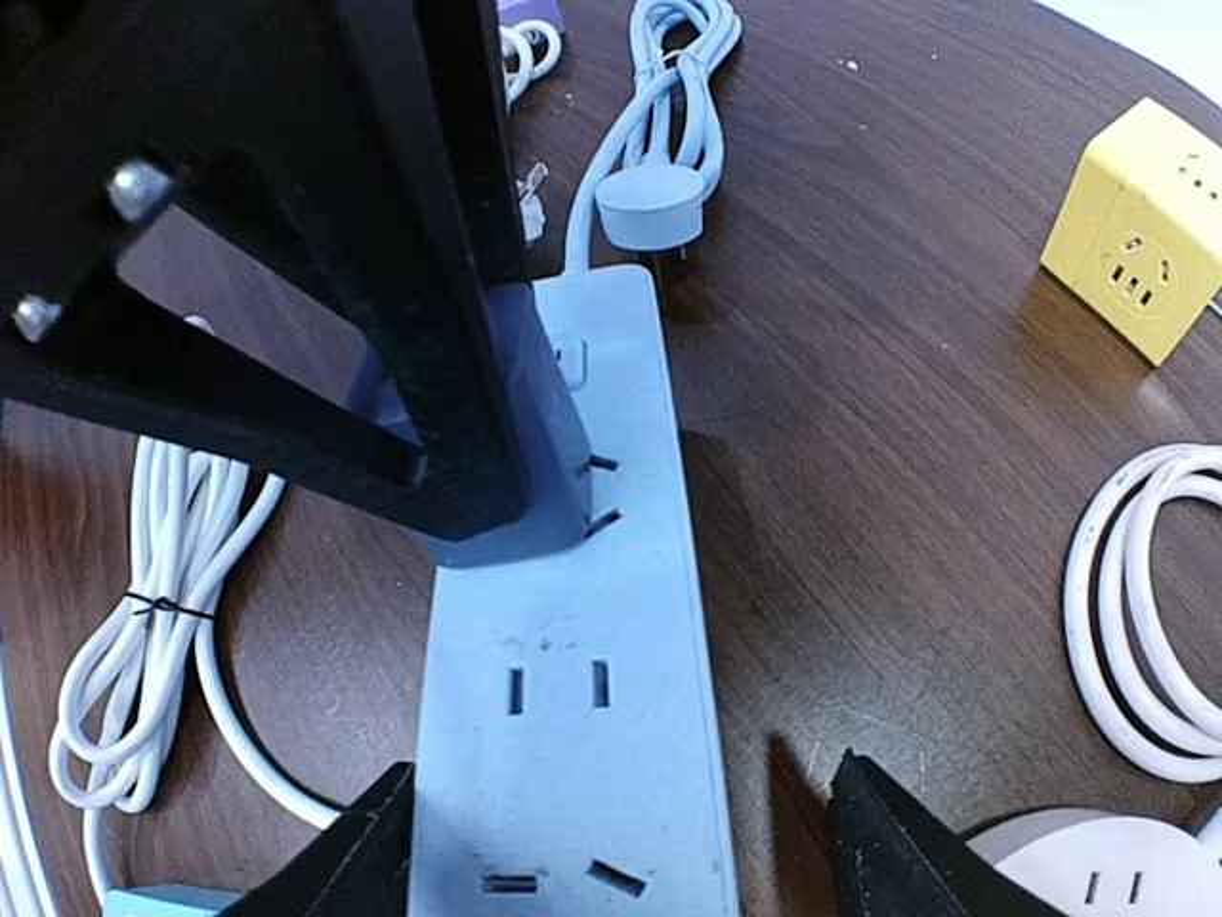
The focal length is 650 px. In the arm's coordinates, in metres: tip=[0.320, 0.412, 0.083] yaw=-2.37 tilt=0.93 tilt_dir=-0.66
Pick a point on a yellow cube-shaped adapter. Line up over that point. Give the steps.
Yellow cube-shaped adapter: at (1135, 247)
Where the gripper would land: (631, 801)
Offset right in the image ~ 0.159 m
Offset up in the image ~ 0.129 m
Image right, in the arm's axes = (cos(yaw), sin(yaw)) = (cos(-2.37), sin(-2.37)) = (-0.717, -0.697)
Image up, in the arm's axes = (-sin(yaw), cos(yaw)) = (0.697, -0.717)
Move = offset right * image right + offset up * image up = 0.159 * (-0.717, -0.697) + 0.129 * (0.697, -0.717) = (-0.024, -0.203) m
New position = tip + move = (0.320, 0.412) + (-0.024, -0.203) = (0.296, 0.209) m
Length of the move = sqrt((-0.024)**2 + (-0.203)**2) = 0.204 m
Lined up to begin with (within 0.02 m)? 0.204 >= 0.02, so no
